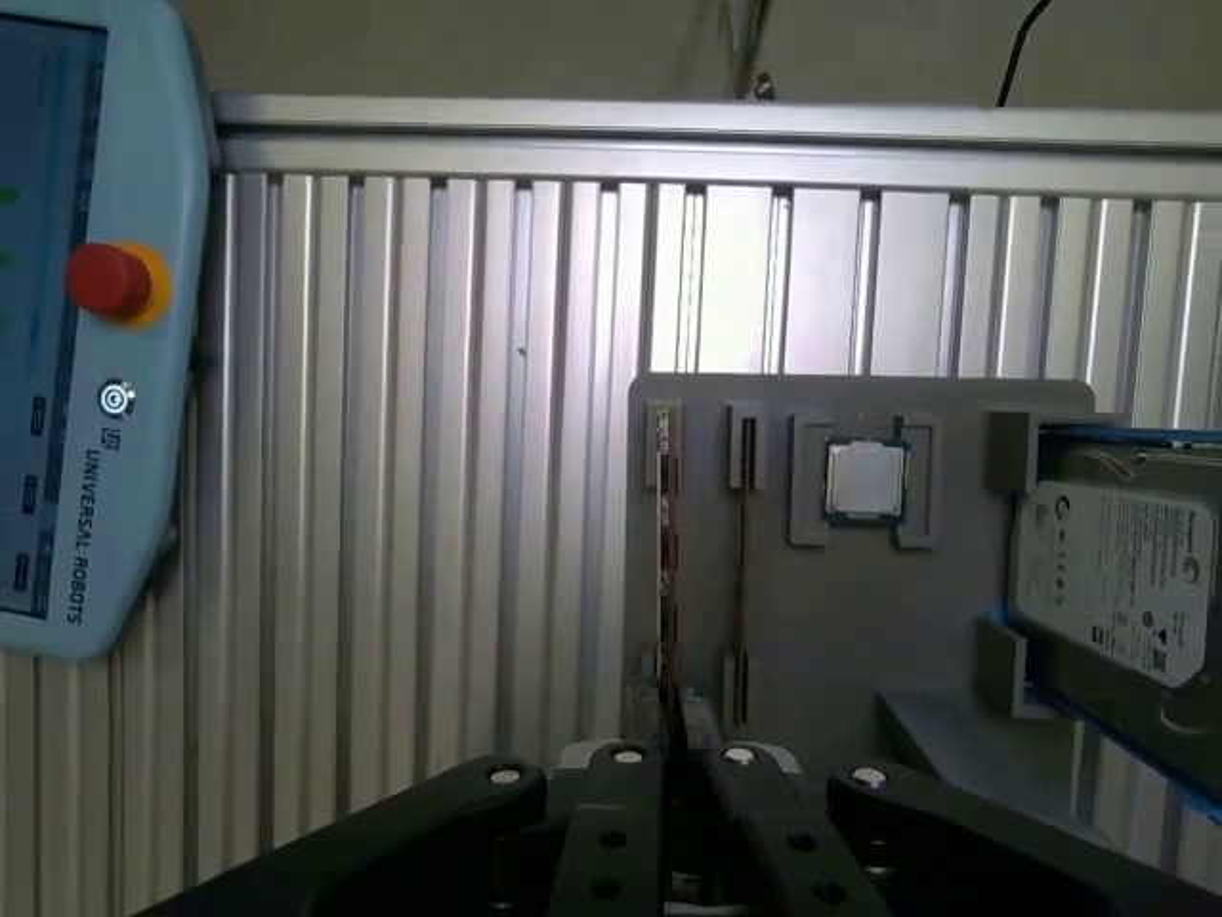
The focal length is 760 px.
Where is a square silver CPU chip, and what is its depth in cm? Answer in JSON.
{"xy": [867, 469], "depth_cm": 32.6}
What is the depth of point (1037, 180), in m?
0.331
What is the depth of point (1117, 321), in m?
0.332
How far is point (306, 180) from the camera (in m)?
0.351
